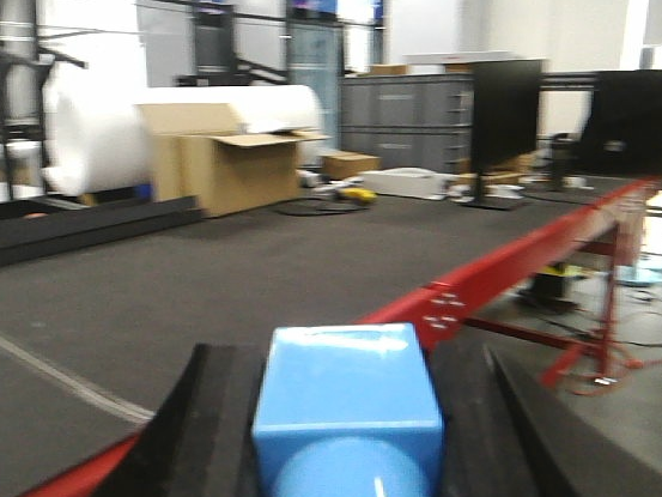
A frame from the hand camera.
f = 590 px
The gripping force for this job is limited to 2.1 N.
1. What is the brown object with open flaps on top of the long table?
It is an open cardboard box.
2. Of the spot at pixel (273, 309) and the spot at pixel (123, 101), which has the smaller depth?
the spot at pixel (273, 309)
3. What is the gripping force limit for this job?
The gripping force limit is 2.1 N.
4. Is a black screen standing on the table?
Yes, there is.
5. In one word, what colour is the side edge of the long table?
Red
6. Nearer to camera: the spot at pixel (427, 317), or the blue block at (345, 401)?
the blue block at (345, 401)
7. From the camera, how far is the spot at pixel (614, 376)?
roughly 2.25m
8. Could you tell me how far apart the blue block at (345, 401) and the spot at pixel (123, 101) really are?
roughly 2.01m
